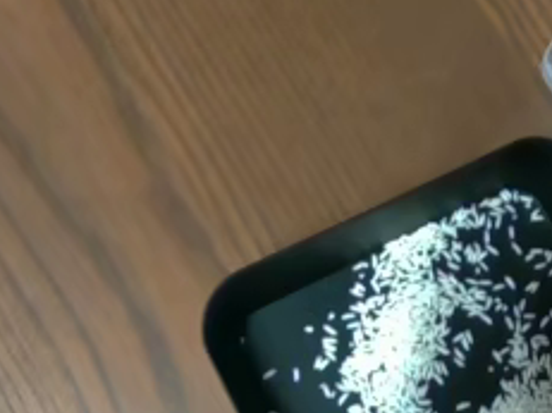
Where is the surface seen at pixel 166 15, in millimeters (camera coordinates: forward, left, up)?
(401, 52, 94)

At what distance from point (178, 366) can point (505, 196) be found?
0.570 feet

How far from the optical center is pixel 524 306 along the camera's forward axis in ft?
1.16

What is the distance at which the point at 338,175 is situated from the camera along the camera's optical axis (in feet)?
1.23

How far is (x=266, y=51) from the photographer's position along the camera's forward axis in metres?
0.40

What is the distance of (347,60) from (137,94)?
0.341ft

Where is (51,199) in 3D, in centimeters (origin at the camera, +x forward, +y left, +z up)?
(36.7, 9.9, 0.3)

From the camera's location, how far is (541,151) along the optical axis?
13.70 inches

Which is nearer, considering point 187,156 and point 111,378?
point 111,378

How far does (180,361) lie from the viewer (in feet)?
1.12

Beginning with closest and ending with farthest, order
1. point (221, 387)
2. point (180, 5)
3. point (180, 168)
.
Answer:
point (221, 387) < point (180, 168) < point (180, 5)

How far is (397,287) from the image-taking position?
1.164 feet

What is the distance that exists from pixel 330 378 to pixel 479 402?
2.67 inches

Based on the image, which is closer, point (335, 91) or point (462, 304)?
point (462, 304)

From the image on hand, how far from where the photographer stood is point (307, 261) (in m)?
0.35

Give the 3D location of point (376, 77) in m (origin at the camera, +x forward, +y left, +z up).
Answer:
(0.393, -0.052, 0.065)

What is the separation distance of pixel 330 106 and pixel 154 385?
15.6cm

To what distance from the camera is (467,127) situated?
1.262 ft

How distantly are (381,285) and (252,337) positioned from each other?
6.3 cm

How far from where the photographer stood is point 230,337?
1.132 ft

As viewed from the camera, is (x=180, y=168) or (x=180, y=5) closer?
(x=180, y=168)

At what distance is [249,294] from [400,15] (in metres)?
0.17

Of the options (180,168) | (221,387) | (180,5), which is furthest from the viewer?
(180,5)
